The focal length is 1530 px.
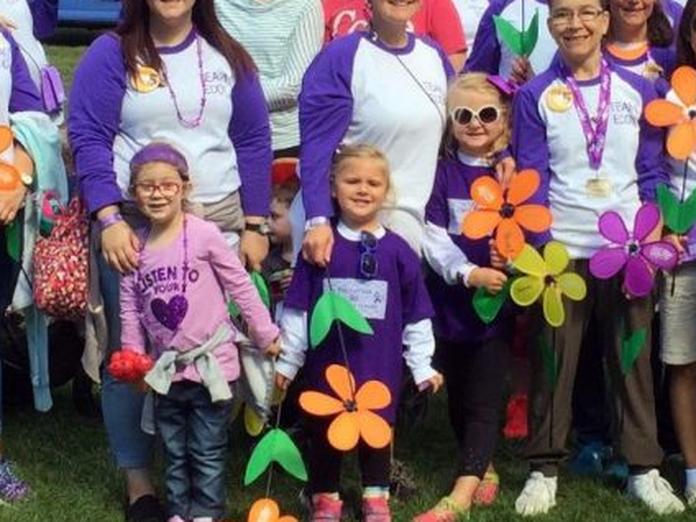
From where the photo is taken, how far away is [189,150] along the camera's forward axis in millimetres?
4492

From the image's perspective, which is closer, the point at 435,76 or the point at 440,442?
the point at 435,76

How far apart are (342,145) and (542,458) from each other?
1.19 m

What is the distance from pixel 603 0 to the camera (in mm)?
4524

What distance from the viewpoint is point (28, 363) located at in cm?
562

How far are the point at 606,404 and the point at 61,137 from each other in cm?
206

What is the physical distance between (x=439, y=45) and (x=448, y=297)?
92cm

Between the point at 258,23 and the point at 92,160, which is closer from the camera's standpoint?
the point at 92,160

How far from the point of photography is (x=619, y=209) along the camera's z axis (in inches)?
179

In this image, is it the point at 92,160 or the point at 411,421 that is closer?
the point at 92,160

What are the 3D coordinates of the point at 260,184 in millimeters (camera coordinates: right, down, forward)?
(-263, -230, 4639)

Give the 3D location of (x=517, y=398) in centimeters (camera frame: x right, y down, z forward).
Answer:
(57, 46, 517)

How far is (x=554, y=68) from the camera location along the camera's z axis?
4.60m

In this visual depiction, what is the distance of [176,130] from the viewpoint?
4472mm

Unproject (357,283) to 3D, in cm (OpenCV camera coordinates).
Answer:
(3, 6, 444)

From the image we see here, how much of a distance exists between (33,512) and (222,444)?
0.71 m

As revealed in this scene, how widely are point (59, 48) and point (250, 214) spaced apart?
47.1 ft

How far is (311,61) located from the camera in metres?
5.08

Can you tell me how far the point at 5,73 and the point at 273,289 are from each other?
109 centimetres

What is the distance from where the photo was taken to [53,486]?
5.11 metres

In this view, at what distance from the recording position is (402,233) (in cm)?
451
